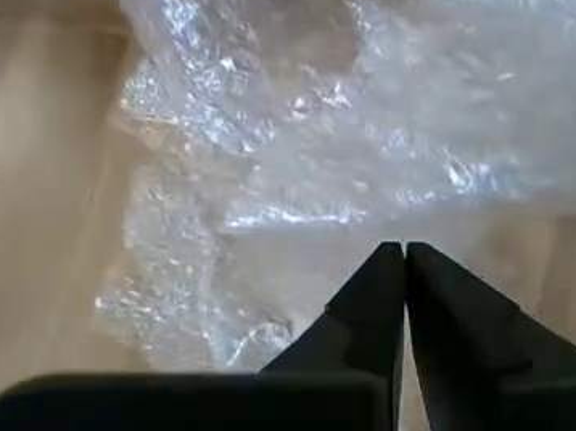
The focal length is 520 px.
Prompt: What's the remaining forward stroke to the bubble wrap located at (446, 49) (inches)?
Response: 5.9 inches

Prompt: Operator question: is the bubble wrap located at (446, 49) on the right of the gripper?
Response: yes

